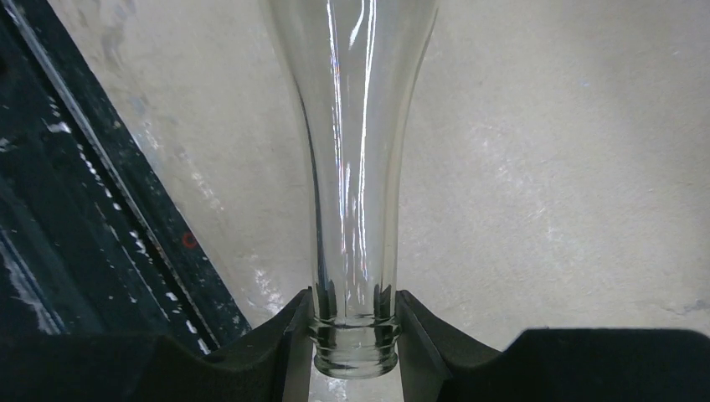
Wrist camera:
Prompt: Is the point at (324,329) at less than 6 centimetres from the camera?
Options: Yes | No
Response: No

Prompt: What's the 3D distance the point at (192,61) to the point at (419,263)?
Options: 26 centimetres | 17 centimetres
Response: 17 centimetres

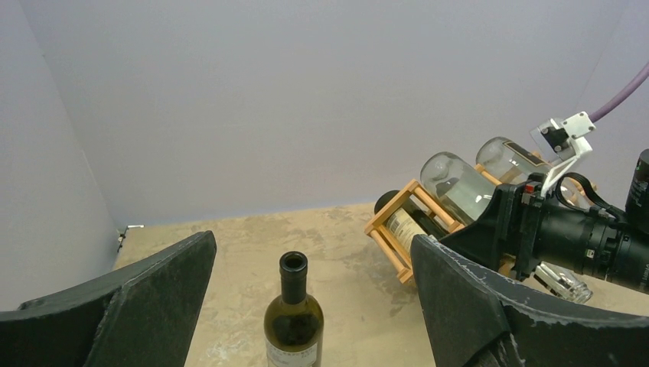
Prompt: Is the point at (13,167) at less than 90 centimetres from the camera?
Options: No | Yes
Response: Yes

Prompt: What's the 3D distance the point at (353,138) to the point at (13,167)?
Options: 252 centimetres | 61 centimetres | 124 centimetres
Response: 61 centimetres

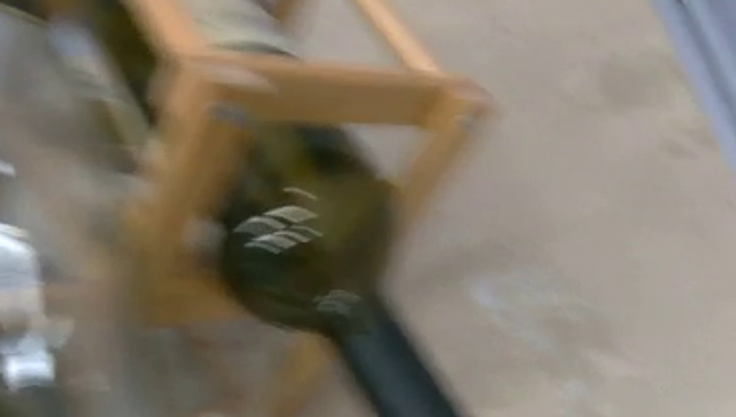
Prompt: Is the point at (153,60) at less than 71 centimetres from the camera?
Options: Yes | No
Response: Yes

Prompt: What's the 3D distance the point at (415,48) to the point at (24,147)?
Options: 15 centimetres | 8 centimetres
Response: 15 centimetres

